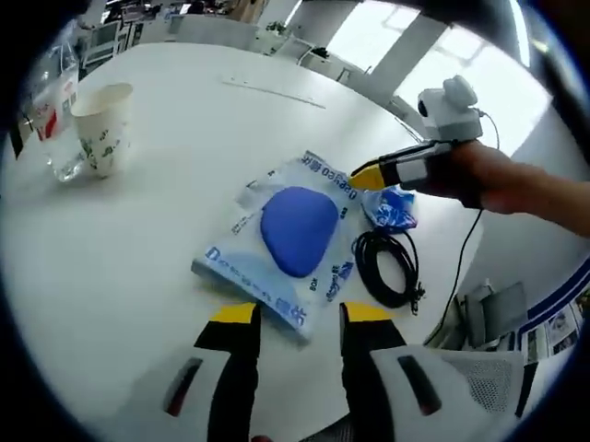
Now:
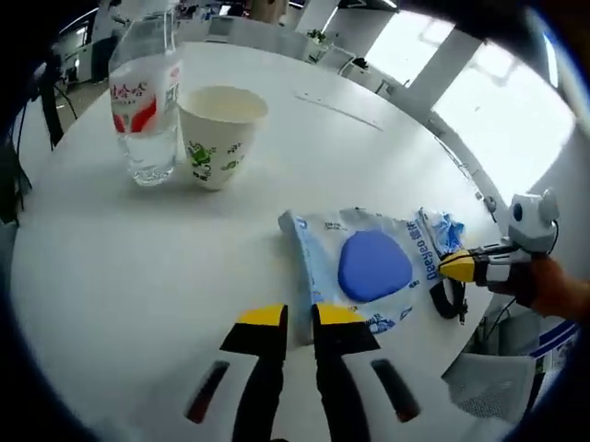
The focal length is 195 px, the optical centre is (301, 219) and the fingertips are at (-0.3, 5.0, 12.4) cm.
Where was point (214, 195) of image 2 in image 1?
[105, 181]
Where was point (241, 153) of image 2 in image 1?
[114, 138]
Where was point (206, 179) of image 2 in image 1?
[96, 167]
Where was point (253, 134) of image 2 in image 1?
[117, 119]
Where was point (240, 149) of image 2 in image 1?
[110, 135]
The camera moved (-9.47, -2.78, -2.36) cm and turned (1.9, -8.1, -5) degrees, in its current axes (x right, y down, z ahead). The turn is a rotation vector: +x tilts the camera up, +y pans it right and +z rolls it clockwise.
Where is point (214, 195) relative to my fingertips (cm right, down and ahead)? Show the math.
Same point in image 1: (105, 181)
Lens distortion: too large to triangulate
Estimated depth: about 16.8 cm
Right of the camera: about -8.1 cm
Down from the camera: about -2.3 cm
From the fingertips = (right, down, depth) - fingertips = (-8.1, -2.3, 16.8) - (-0.3, 5.0, 12.4) = (-7.8, -7.3, 4.4) cm
Is that point where the fingertips would close? no
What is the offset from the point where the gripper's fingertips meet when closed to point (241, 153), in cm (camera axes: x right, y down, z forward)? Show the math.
Same point in image 1: (114, 138)
Lens distortion: too large to triangulate
Estimated depth: about 14.6 cm
Right of the camera: about -4.9 cm
Down from the camera: about -5.4 cm
From the fingertips = (right, down, depth) - fingertips = (-4.9, -5.4, 14.6) - (-0.3, 5.0, 12.4) = (-4.6, -10.4, 2.2) cm
Is that point where the fingertips would close? no
